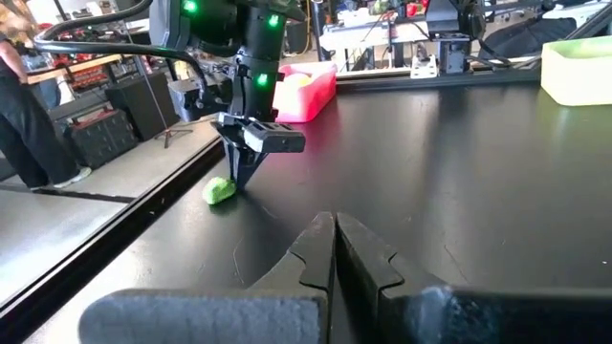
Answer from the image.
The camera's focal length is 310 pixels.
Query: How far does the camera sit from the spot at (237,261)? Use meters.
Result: It's roughly 0.283 m from the lens.
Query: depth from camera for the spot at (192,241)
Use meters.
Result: Approximately 0.319 m.
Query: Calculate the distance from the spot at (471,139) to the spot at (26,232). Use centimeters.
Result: Approximately 266.0 cm.
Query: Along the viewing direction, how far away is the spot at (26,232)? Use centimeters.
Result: About 201.9 cm.
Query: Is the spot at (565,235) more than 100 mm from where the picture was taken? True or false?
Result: true
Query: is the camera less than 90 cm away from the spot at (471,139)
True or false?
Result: true
